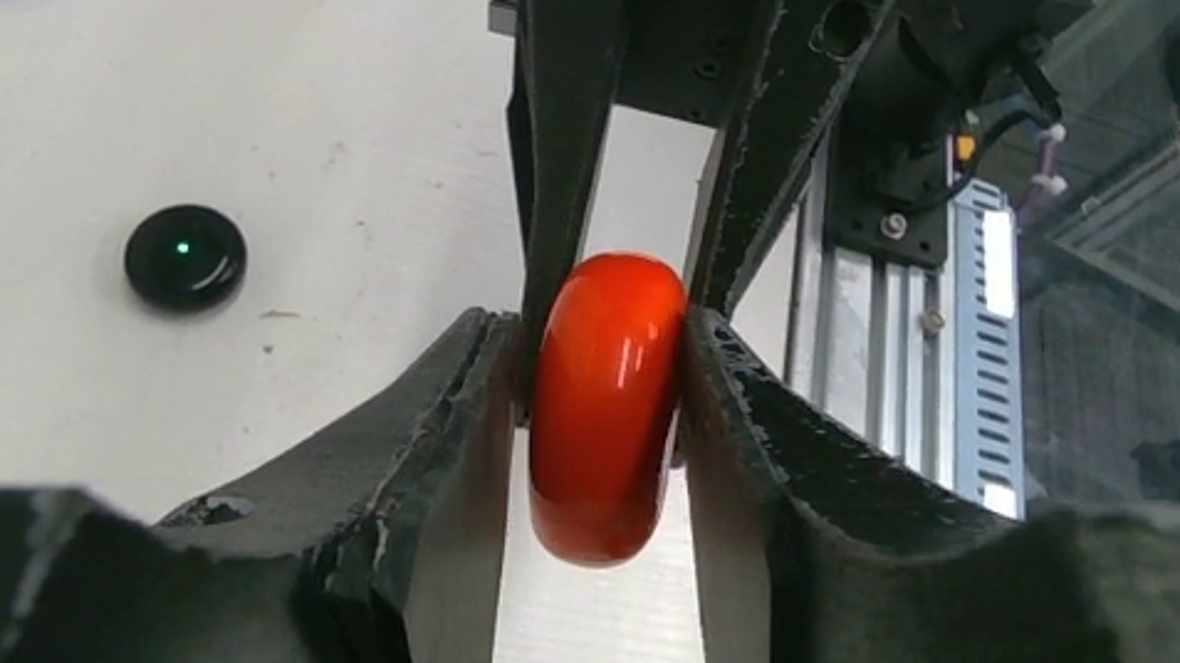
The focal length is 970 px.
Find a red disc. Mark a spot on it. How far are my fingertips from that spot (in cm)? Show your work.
Where the fingertips would meet: pixel (595, 330), depth ≈ 14.9 cm
Red disc: pixel (602, 419), depth ≈ 13.1 cm
Ahead = object depth - fingertip depth = 13.1 - 14.9 = -1.8 cm
Right of the fingertips ≈ 0.1 cm
Down from the fingertips ≈ 1.0 cm
Distance = √(ahead² + right² + down²) = √((-1.8)² + 0.1² + 1.0²) = 2.1 cm
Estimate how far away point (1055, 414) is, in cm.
51.7
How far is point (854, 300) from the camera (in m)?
0.50
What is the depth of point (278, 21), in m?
0.49
